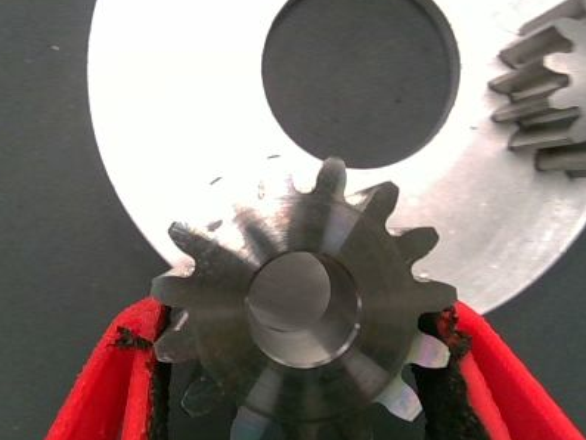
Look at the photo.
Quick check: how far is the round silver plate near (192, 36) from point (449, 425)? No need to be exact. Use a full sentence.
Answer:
The distance separating the round silver plate near (192, 36) and point (449, 425) is roughly 4 inches.
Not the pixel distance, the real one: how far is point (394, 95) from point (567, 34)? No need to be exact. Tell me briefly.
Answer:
The Euclidean distance from point (394, 95) to point (567, 34) measures 2 inches.
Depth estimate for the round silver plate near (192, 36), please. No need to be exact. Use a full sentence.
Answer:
Relative to the camera, the round silver plate near (192, 36) sits at a depth of 6 inches.
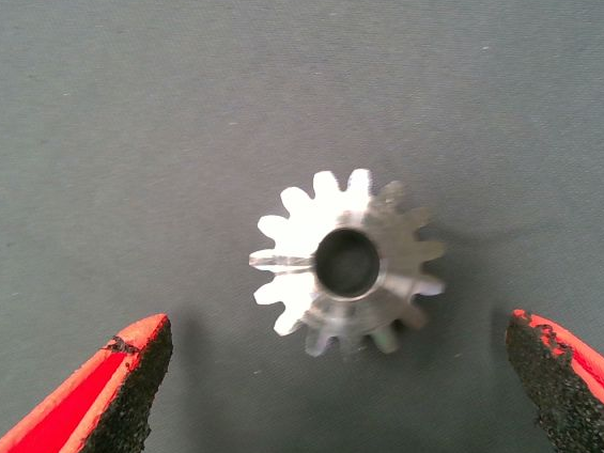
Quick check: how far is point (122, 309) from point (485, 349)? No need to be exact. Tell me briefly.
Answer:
The distance separating point (122, 309) and point (485, 349) is roughly 4 inches.
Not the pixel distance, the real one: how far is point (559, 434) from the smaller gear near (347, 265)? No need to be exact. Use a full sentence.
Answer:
The Euclidean distance from point (559, 434) to the smaller gear near (347, 265) measures 2 inches.
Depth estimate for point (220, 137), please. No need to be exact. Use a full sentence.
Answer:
Relative to the camera, point (220, 137) sits at a depth of 5 inches.
